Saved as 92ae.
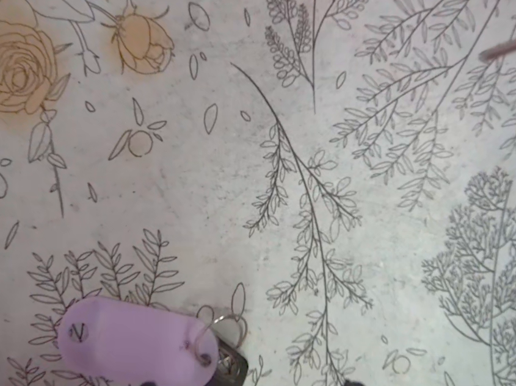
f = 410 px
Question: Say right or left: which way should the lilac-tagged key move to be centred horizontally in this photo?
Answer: right

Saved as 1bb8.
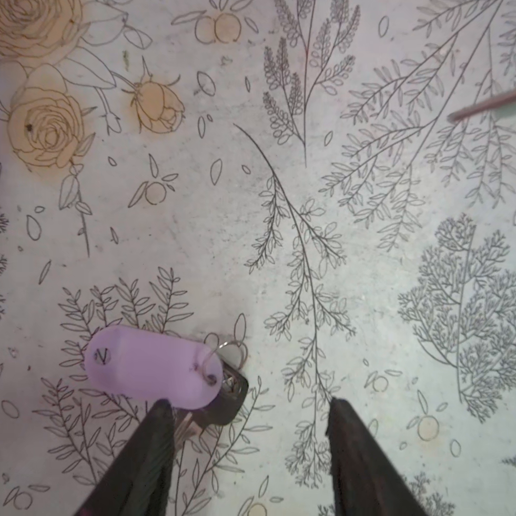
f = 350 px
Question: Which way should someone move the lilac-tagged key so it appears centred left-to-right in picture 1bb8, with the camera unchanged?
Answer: right

